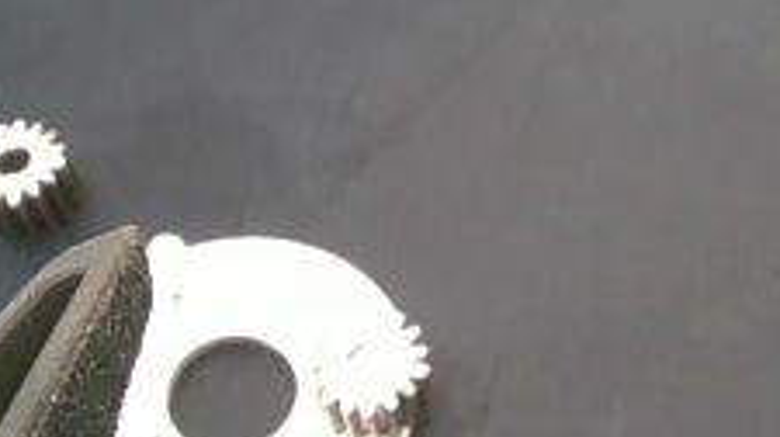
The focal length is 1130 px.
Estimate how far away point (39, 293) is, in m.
0.110
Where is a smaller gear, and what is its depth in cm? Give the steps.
Position in the image: (372, 376)
Edges: (330, 414), (424, 356)
Span in the image = sqrt((424 - 330)^2 + (414 - 356)^2) = 110 px
Physical span ≈ 4.0 cm
Depth = focal length * physical span / span in the image = 1130 * 4.0 / 110 = 41.1 cm
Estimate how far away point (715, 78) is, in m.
0.515
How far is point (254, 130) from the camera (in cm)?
50.1
